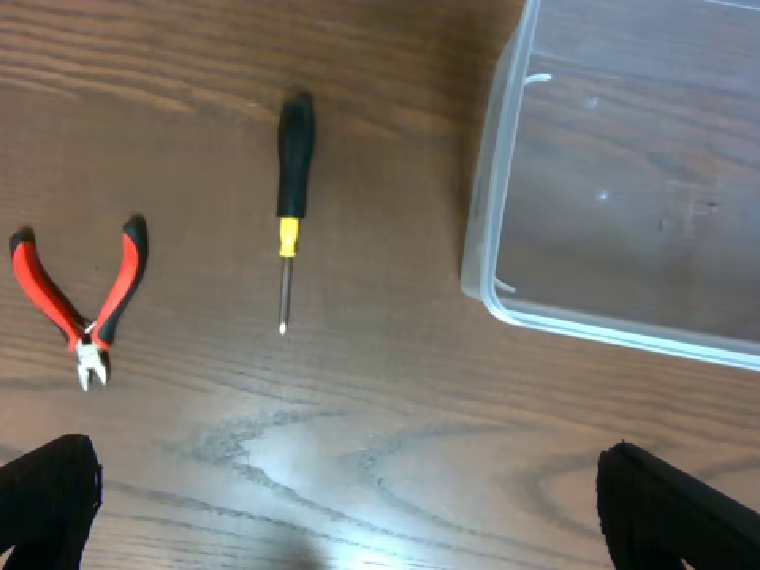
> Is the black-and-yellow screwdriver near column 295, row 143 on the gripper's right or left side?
left
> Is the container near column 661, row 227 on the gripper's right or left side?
right
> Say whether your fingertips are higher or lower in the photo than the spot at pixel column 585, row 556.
higher
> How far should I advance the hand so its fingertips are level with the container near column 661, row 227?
25.5cm
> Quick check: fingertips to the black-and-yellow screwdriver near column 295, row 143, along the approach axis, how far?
26.5cm
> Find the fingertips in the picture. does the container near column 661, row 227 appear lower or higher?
higher
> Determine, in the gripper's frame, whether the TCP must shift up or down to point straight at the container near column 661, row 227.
down
